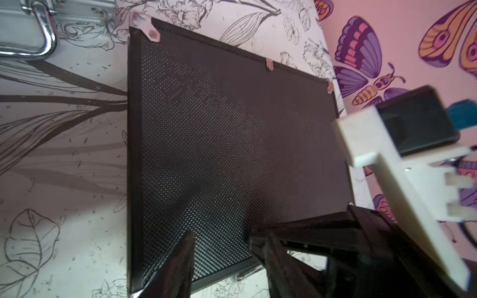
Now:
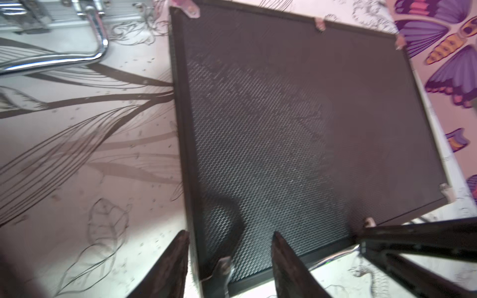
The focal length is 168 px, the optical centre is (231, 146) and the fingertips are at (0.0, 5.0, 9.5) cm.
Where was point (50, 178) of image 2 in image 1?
out of view
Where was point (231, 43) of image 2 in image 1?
[188, 70]
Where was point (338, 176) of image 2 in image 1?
[271, 196]
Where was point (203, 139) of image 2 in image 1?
[150, 155]
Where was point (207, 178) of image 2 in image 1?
[151, 191]
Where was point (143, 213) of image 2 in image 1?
[79, 226]
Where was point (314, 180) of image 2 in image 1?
[250, 198]
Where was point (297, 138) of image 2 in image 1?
[239, 161]
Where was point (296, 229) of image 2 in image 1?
[229, 242]
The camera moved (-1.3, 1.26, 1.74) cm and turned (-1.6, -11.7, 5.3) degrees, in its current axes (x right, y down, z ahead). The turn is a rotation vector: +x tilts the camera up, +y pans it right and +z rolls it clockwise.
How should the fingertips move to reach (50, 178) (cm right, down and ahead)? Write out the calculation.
In image 1: out of view, so can't triangulate
Depth ≈ 13.0 cm
Right of the camera = (x - centre x) * depth / focal length = (50 - 231) * 13.0 / 168 = -14.0 cm
Down from the camera = (y - centre y) * depth / focal length = (178 - 146) * 13.0 / 168 = 2.5 cm
Offset = (right, down, depth) - fingertips = (-14.0, 2.5, 13.0) - (0.0, 5.0, 9.5) = (-14.0, -2.5, 3.5) cm
Would closing now pinch that exact spot? no
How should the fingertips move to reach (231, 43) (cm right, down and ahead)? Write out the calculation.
In image 1: (188, 70)
Lens distortion: small
With the camera's turn undone = (188, 70) rotated by (1.6, 11.7, -5.3) degrees = (216, 70)
Shift in y = 70 - 43 = 27 px
Pixels from centre = 70 - 146 = -76 px
Depth = (focal length * move down - pixels from centre * move ahead) / shift = (168 * 1.26 - (-76) * 1.74) / 27 = (211.68 - (-132.24)) / 27 = 343.92 / 27 = 12.7 cm
Right of the camera ≈ 0.0 cm
Down from the camera ≈ -7.3 cm
Offset = (right, down, depth) - fingertips = (0.0, -7.3, 12.7) - (0.0, 5.0, 9.5) = (0.0, -12.3, 3.2) cm
Would closing now pinch that exact spot? no
